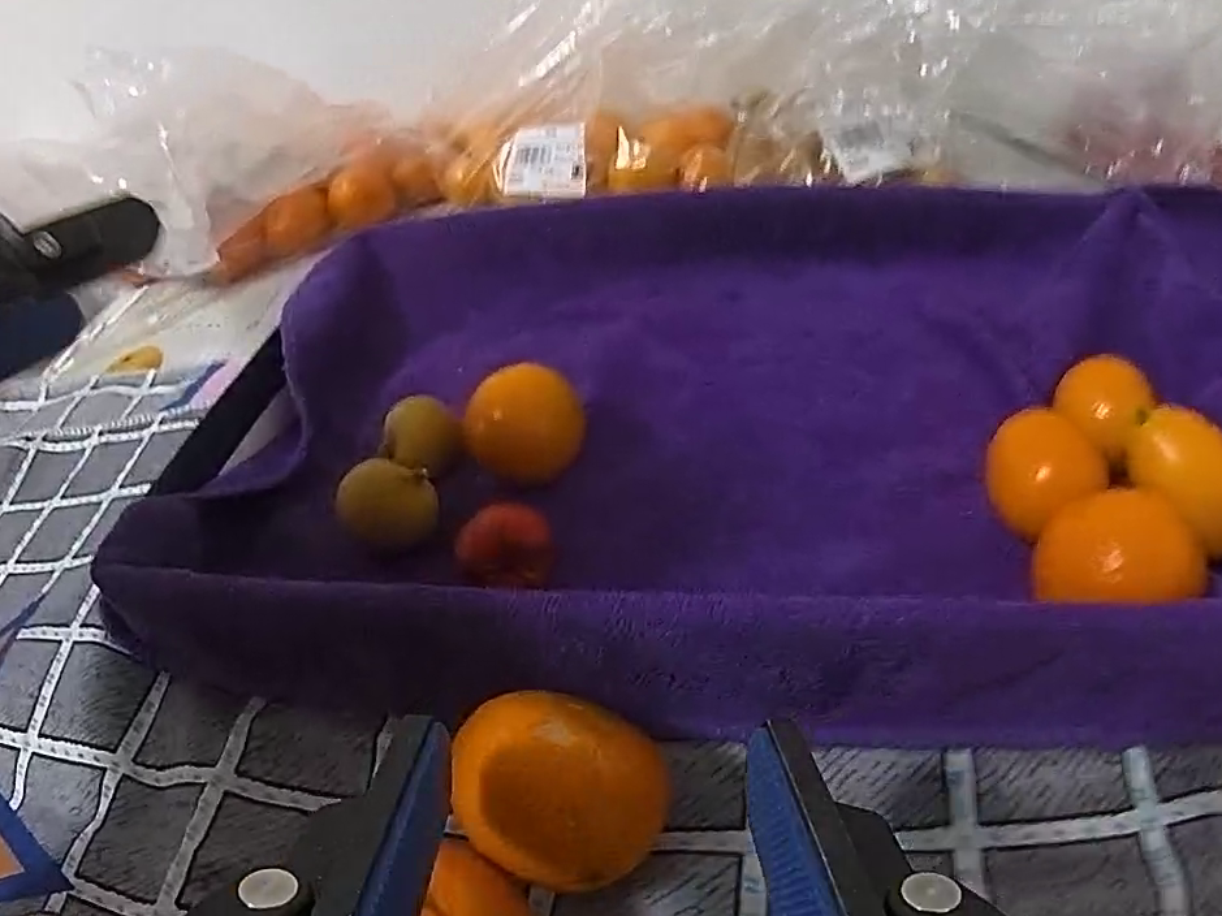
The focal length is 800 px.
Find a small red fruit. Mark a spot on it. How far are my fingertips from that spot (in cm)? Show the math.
Where the fingertips would meet: at (601, 757), depth ≈ 12.9 cm
Small red fruit: at (501, 544), depth ≈ 19.3 cm
Ahead = object depth - fingertip depth = 19.3 - 12.9 = 6.4 cm
Right of the fingertips ≈ -2.4 cm
Down from the fingertips ≈ -3.5 cm
Total distance = sqrt(ahead^2 + right^2 + down^2) = sqrt(6.4^2 + (-2.4)^2 + (-3.5)^2) = 7.7 cm
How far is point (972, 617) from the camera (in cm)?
13.5
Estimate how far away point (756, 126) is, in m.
0.332
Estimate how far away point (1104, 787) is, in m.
0.140
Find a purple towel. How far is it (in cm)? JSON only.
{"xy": [841, 675], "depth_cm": 14.7}
